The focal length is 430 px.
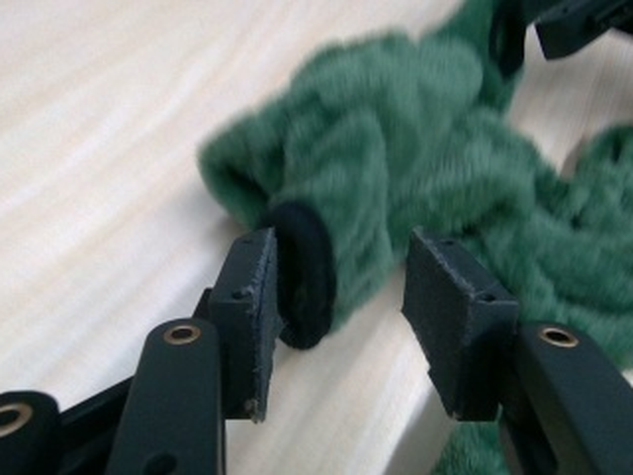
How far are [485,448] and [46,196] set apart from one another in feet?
0.662

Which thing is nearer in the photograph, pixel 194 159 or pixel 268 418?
pixel 268 418

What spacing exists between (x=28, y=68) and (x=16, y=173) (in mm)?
78

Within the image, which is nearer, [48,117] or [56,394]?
[56,394]

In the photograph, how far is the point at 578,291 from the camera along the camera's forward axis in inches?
6.67

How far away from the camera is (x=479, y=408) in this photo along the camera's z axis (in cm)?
8.0

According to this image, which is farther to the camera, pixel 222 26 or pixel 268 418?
pixel 222 26

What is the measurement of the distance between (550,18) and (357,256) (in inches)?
6.59

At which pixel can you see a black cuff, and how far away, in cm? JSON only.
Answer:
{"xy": [305, 272], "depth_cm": 12.0}

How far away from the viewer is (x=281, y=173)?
0.517 feet

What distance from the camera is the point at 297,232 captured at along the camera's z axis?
4.57 inches

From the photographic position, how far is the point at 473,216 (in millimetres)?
163

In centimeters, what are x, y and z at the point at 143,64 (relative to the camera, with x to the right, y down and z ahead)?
(-10.1, -10.1, 24.6)

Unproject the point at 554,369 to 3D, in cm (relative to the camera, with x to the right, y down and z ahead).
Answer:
(3.5, 1.9, 6.3)

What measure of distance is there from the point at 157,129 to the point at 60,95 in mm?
57

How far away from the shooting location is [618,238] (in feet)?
0.591

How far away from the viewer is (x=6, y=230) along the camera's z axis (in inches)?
6.88

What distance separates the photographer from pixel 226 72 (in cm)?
25.2
